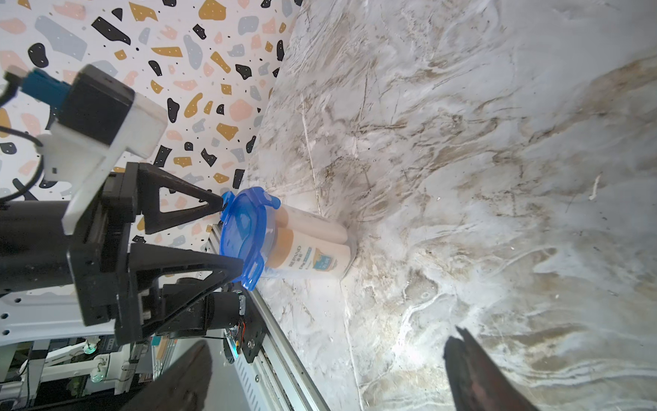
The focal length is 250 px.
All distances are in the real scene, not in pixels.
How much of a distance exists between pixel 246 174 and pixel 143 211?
0.398 m

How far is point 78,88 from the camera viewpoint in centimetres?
13.2

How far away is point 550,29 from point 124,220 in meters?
0.379

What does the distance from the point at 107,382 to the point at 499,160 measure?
1.669m

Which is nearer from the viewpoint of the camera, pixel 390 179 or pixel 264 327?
pixel 390 179

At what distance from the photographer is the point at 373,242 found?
305mm

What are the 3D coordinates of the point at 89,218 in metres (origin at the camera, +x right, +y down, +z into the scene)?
(-0.156, 0.008, 0.163)

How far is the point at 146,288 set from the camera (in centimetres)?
15.6

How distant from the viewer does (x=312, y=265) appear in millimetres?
279

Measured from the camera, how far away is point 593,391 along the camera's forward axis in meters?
0.157

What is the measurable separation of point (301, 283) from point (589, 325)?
31.3cm

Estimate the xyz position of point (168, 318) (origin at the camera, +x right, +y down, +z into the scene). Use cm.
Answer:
(-11.7, 7.7, 18.2)

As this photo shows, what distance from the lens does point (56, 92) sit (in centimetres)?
13.3

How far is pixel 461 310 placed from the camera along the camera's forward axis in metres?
0.220

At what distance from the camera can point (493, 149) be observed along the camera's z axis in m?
0.231

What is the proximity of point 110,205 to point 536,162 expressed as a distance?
33.1 centimetres

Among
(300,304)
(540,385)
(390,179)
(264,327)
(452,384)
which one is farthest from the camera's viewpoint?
(264,327)

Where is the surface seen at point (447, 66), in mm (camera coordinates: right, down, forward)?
(134, -145, 284)

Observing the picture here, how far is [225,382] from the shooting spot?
0.489 m

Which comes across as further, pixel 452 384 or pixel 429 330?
pixel 429 330

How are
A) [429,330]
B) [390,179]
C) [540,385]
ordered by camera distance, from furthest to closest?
[390,179] → [429,330] → [540,385]

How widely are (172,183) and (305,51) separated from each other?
0.429 metres
